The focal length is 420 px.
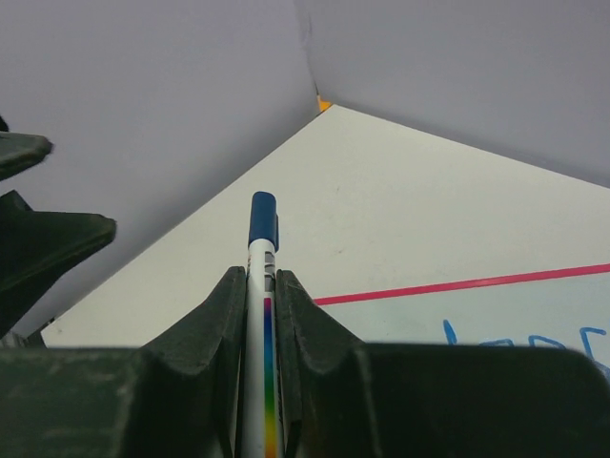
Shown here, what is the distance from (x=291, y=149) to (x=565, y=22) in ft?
1.526

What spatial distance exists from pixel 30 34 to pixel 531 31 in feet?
2.110

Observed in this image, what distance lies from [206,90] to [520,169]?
1.733 feet

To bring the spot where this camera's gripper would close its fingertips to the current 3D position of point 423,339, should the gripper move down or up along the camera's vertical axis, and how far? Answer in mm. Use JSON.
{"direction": "down", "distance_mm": 68}

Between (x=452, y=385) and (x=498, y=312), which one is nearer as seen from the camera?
(x=452, y=385)

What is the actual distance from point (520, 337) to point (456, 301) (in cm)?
4.9

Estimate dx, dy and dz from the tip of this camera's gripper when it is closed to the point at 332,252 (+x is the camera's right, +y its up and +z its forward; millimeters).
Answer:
(55, -16, 461)

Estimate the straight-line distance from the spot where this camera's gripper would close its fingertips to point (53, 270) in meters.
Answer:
0.088

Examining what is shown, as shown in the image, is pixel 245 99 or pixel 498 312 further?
pixel 245 99

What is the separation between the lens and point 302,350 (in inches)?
2.94

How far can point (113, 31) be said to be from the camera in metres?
0.587

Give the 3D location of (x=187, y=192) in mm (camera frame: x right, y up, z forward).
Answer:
(-229, 71, 788)

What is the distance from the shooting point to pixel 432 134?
0.751 m

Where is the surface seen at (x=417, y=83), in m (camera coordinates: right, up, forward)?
(0.186, 0.242, 0.705)

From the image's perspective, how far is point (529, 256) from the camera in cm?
53.1

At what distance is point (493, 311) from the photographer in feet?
1.062

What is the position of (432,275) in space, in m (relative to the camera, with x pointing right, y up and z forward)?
(0.161, -0.059, 0.545)

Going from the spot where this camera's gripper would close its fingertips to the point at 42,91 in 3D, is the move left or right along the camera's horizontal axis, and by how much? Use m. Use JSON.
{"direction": "left", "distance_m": 0.357}

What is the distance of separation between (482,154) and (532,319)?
418mm

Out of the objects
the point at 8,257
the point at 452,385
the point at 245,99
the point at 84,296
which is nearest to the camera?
the point at 452,385

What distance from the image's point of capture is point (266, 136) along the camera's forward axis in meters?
0.869

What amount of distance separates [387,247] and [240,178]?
13.19 inches

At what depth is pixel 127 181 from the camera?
0.695 m

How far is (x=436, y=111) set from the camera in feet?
2.351

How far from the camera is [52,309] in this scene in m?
0.687

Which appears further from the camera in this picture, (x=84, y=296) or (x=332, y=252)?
(x=84, y=296)

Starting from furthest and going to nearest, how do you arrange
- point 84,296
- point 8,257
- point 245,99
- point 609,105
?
point 245,99 → point 84,296 → point 609,105 → point 8,257
